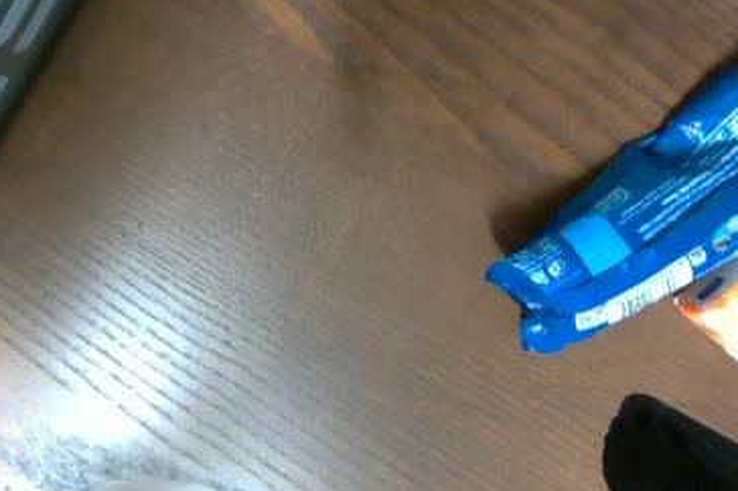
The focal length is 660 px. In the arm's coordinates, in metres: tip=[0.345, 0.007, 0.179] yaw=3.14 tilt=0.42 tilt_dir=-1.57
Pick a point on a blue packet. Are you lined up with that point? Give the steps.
Blue packet: pixel (700, 189)
Where the gripper would land: (287, 258)
Offset right in the picture: about 0.161 m
Offset up in the picture: about 0.031 m
Picture right, in the arm's axes = (cos(yaw), sin(yaw)) = (cos(3.14), sin(3.14)) = (-1.000, 0.002)
Picture up, in the arm's axes = (-sin(yaw), cos(yaw)) = (-0.002, -1.000)
Move = offset right * picture right + offset up * picture up = 0.161 * (-1.000, 0.002) + 0.031 * (-0.002, -1.000) = (-0.161, -0.031) m
Goal = tip + move = (0.345, 0.007) + (-0.161, -0.031) = (0.184, -0.024) m
Distance to move = sqrt((-0.161)^2 + (-0.031)^2) = 0.164 m
Lined up (within 0.02 m)? 0.164 >= 0.02, so no
